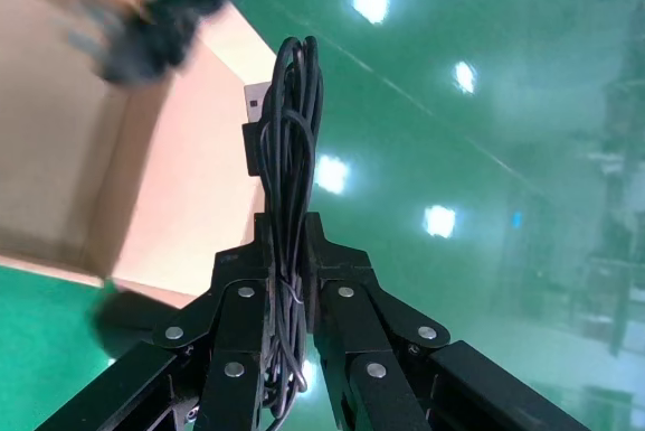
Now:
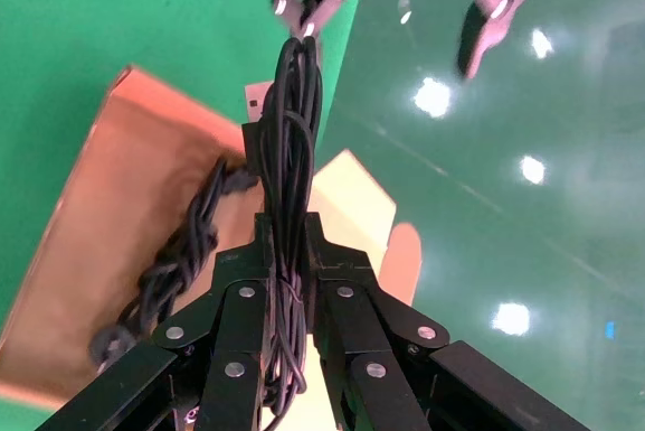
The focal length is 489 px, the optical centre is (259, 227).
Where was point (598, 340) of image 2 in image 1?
[513, 235]
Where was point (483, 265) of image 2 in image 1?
[405, 161]
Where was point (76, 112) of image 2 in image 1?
out of view
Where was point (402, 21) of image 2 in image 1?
out of view
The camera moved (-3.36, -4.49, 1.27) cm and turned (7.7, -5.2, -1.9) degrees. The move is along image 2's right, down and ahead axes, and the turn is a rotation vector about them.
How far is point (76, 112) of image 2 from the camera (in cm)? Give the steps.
In image 1: out of view, so can't triangulate
Estimated depth ≈ 37.5 cm
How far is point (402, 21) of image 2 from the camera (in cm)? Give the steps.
In image 1: out of view, so can't triangulate
Estimated depth ≈ 59.8 cm
